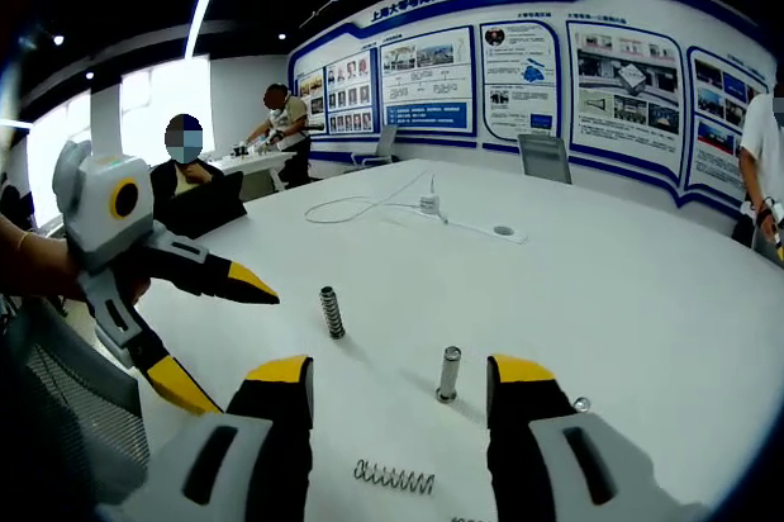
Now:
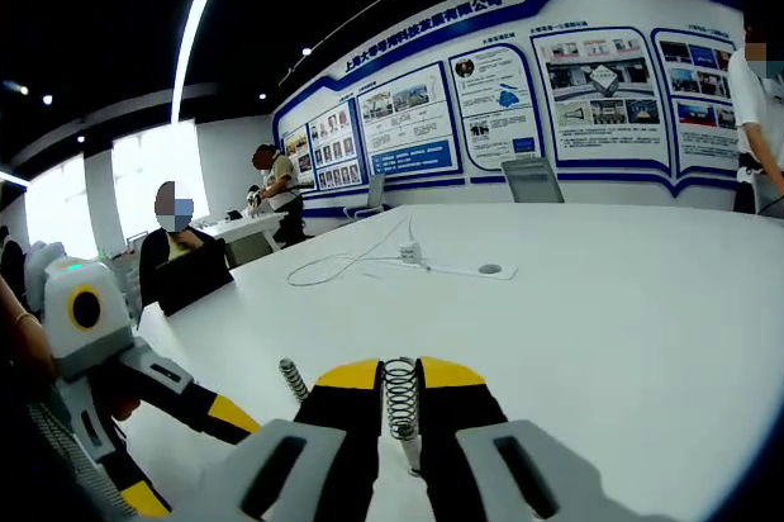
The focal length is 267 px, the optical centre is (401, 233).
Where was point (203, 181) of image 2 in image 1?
[211, 117]
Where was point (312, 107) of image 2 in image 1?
[332, 51]
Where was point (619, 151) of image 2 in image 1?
[634, 149]
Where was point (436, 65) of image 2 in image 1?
[466, 28]
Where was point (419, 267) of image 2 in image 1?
[438, 219]
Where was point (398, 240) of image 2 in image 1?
[418, 190]
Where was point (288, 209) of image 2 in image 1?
[296, 150]
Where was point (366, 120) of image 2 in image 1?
[386, 71]
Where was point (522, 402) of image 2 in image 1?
[531, 348]
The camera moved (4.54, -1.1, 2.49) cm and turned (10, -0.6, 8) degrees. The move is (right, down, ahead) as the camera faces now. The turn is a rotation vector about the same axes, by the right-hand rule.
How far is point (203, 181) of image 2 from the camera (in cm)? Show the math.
Same point in image 1: (211, 117)
Lens distortion: too large to triangulate
Depth by eye: about 351.6 cm
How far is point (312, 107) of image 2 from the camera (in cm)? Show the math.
Same point in image 1: (332, 51)
Lens distortion: too large to triangulate
Depth by eye: about 341.0 cm
